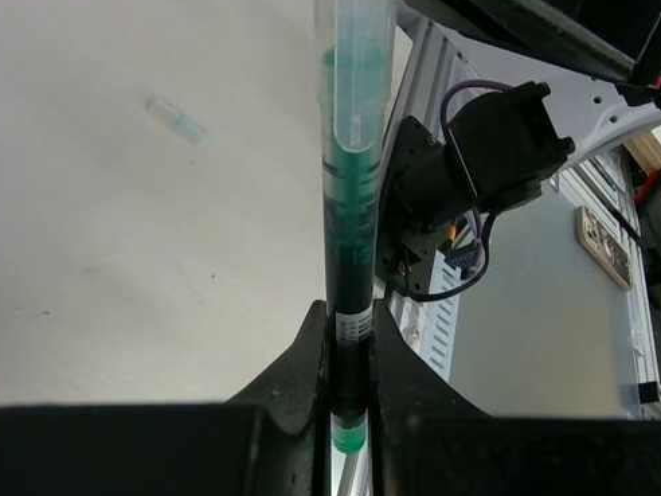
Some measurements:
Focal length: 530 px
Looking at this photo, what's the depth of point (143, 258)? 0.312 metres
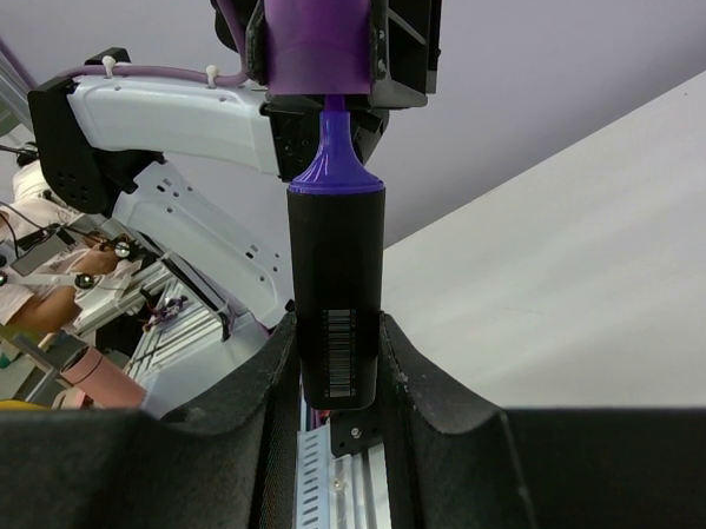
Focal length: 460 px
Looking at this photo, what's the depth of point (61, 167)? 0.390 metres
